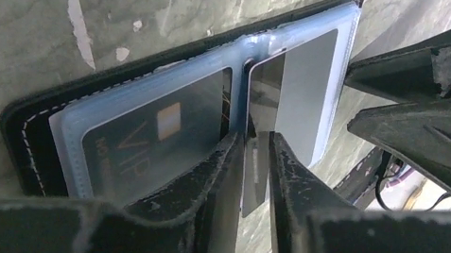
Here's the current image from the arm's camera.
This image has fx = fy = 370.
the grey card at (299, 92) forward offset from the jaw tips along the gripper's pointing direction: 2.7 cm
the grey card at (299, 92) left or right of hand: right
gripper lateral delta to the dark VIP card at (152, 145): left 3.7 cm
